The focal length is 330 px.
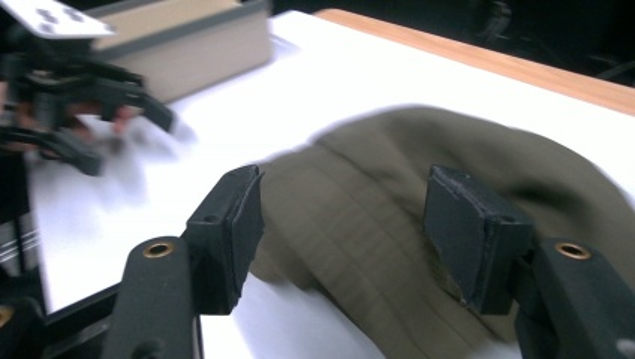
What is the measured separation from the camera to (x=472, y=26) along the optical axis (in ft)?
5.087

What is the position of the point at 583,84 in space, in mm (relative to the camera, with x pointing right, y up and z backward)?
(323, 115, -392)

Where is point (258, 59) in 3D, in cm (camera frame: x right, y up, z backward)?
(-8.5, 17.5, -47.3)

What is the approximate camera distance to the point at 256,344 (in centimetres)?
19.7

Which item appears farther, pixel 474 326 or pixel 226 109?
pixel 226 109

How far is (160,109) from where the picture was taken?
334mm

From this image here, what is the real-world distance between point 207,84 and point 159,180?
0.185 metres

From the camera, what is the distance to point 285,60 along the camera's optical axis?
0.489m

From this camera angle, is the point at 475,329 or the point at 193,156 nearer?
the point at 475,329

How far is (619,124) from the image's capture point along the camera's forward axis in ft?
1.009

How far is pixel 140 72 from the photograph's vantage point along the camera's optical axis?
1.279 feet

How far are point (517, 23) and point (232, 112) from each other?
6.183 feet

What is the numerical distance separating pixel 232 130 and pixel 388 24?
40.1 cm

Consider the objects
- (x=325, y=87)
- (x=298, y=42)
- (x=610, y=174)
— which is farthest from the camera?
(x=298, y=42)

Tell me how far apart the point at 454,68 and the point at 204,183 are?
33.9 cm

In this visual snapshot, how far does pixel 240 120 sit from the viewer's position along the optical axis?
38.1cm

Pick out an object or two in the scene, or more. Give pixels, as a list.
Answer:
- cloth (390, 225)

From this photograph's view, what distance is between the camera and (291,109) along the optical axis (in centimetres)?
38.6
